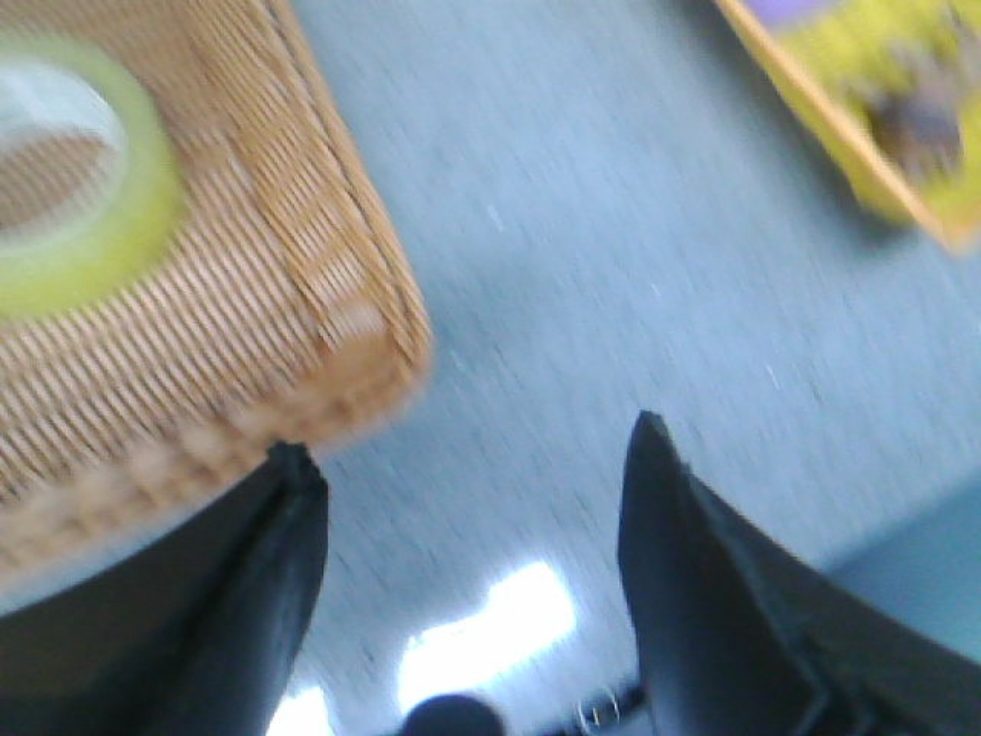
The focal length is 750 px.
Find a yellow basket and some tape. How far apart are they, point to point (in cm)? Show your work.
Yellow basket: pixel (822, 52), depth ≈ 42.4 cm
Tape: pixel (94, 241), depth ≈ 28.1 cm
Difference across the image ≈ 35.4 cm
Depth difference = 42.4 - 28.1 = 14.3 cm
Distance = sqrt(difference across the image^2 + depth difference^2) = sqrt(35.4^2 + 14.3^2) = 38.2 cm
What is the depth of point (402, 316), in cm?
28.7
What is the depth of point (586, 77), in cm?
41.0
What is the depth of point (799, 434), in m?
0.365
